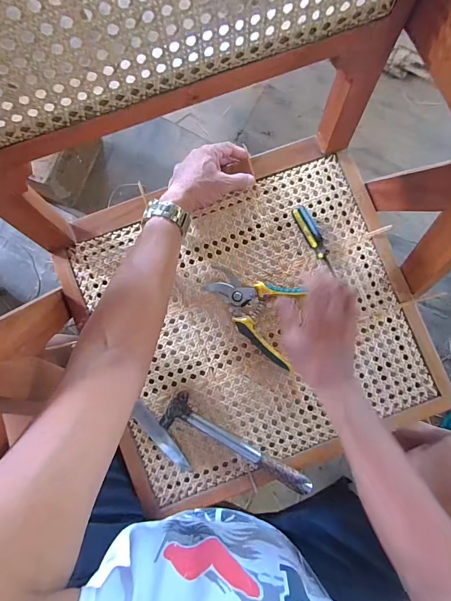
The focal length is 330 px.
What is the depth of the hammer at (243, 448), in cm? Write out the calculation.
Opposite edges: (171, 400), (307, 495)
True size across the line of sight ≈ 24.5 cm
Size in pixels = √((307 - 171)² + (495 - 400)²) = 166 px
Distance from the camera = focal length × true size / size in pixels = 330 × 24.5 / 166 = 48.7 cm
